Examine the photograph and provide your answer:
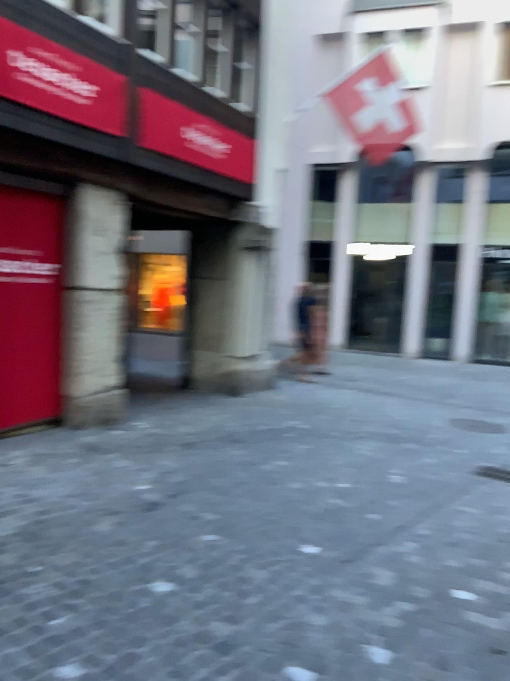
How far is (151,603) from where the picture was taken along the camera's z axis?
2484 mm

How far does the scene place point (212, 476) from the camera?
4.36 meters

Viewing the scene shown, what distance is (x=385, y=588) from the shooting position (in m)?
2.84

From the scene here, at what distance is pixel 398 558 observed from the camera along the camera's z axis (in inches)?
126

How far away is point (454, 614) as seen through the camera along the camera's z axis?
2.63 meters

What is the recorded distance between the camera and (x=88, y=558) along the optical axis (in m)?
2.84

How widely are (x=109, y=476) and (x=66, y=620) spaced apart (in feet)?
6.00

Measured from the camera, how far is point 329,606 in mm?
2611

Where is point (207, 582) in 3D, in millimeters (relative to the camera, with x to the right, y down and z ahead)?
(-223, 1186, 2715)

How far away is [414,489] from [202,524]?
6.32 ft

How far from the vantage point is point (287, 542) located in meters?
3.28

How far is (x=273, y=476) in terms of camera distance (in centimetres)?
452

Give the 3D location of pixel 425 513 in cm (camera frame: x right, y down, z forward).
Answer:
(120, 126, 400)

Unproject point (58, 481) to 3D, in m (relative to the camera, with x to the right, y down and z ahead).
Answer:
(-1.34, 1.02, 3.91)
